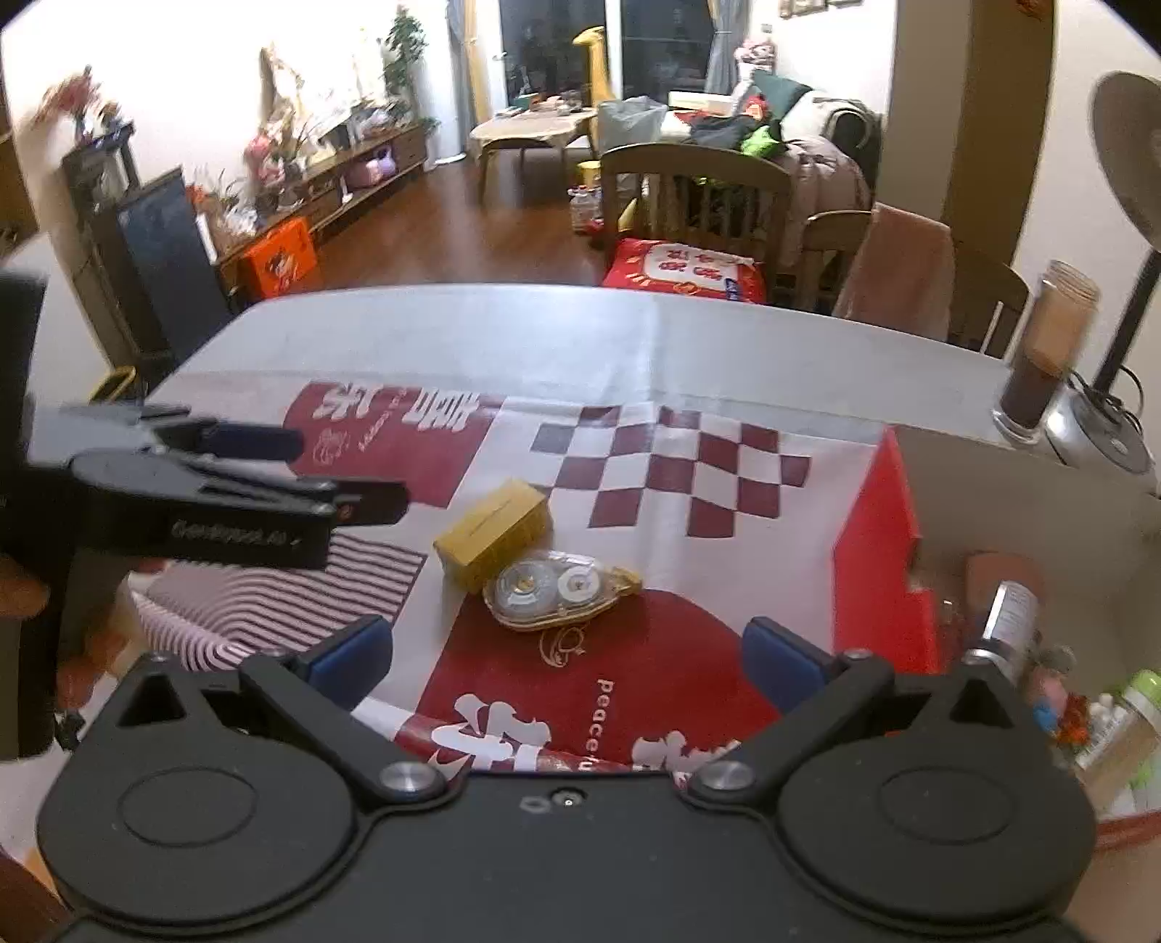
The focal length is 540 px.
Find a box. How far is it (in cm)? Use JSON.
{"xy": [495, 531], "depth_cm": 31.2}
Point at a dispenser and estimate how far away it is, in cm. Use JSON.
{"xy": [559, 589], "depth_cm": 29.9}
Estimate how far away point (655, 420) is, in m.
0.397
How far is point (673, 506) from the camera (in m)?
0.342
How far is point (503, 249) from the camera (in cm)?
245.7
